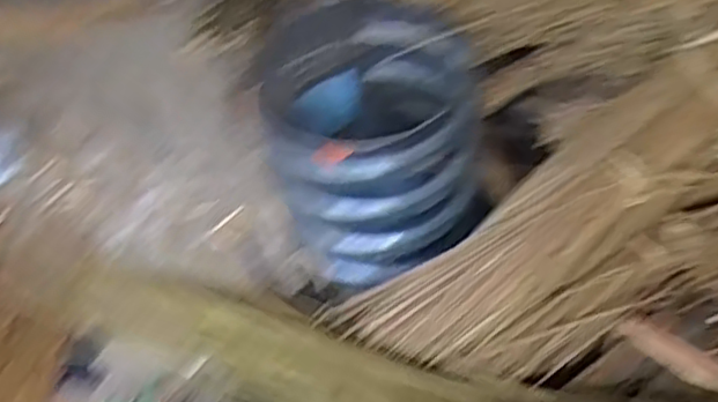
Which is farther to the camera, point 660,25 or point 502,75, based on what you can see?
point 502,75

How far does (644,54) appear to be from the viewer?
84.7cm

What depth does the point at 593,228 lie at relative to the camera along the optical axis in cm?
75.9

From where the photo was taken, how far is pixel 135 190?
1093mm

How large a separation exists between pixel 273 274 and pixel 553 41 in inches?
18.80

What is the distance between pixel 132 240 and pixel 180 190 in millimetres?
97

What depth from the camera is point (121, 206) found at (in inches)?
42.43

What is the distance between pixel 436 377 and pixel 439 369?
11mm

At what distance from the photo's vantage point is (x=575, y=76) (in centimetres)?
89.0

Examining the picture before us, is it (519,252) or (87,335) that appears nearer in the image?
(519,252)

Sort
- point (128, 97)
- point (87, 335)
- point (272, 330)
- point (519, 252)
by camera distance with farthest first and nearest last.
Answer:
point (128, 97) → point (87, 335) → point (272, 330) → point (519, 252)

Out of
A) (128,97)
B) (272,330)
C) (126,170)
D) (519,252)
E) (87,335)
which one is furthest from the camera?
(128,97)

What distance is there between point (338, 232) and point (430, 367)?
0.199 meters

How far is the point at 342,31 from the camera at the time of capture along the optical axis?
927 millimetres

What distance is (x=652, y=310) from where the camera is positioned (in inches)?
27.43

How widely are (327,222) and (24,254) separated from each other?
48.6 centimetres

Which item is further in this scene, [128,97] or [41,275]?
[128,97]

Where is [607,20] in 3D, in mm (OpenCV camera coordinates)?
(280, -204, 828)

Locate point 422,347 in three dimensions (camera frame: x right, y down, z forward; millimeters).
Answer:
(68, 155, 790)

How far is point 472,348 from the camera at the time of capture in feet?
2.480

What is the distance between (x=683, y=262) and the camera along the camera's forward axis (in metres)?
0.688

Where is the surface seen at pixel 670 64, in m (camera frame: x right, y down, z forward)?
(0.333, -0.147, 0.785)

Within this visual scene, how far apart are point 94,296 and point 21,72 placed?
1.804 feet
